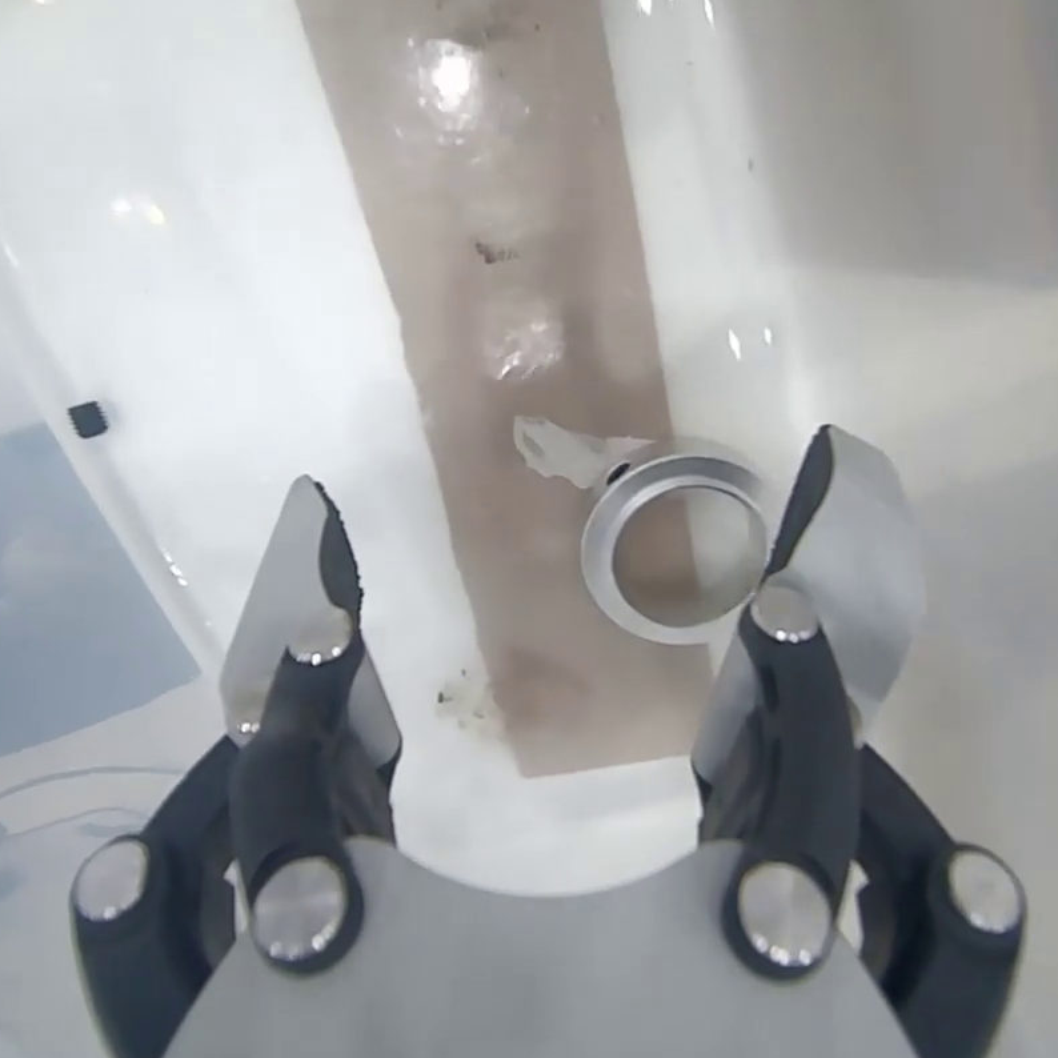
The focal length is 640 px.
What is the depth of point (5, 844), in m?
0.215
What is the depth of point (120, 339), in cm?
14.9
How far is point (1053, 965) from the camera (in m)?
0.111
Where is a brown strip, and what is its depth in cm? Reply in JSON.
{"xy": [452, 21], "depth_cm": 12.5}
